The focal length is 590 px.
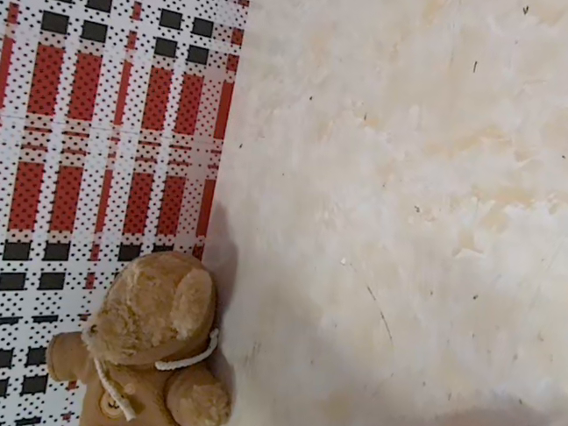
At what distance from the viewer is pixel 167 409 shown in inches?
26.73

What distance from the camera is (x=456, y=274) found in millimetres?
338

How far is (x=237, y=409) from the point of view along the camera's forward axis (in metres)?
0.63

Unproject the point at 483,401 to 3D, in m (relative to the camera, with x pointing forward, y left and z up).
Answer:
(0.308, -0.105, -0.095)

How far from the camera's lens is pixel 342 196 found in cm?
47.6

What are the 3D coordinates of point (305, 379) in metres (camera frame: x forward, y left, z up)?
(0.505, -0.023, -0.123)

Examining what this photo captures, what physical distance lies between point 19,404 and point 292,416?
415 mm

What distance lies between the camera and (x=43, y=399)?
2.722ft

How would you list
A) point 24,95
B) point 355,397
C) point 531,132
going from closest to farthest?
point 531,132, point 355,397, point 24,95

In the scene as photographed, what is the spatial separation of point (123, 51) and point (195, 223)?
0.21 m

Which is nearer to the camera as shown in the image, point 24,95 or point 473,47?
point 473,47

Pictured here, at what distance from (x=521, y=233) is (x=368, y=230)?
15.6 centimetres

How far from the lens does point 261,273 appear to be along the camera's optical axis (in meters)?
0.61

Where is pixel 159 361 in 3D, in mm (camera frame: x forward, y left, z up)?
(682, 108, -134)

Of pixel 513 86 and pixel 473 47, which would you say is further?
pixel 473 47

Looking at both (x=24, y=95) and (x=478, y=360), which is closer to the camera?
(x=478, y=360)

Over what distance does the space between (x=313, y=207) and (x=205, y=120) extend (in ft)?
1.06

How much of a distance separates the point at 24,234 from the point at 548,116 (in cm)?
63.7

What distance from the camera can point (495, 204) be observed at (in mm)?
310

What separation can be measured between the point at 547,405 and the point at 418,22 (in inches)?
9.90

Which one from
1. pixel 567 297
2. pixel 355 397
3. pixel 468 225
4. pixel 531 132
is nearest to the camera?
pixel 567 297

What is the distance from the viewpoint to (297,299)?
0.53 metres

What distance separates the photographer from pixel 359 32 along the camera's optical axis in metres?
0.47
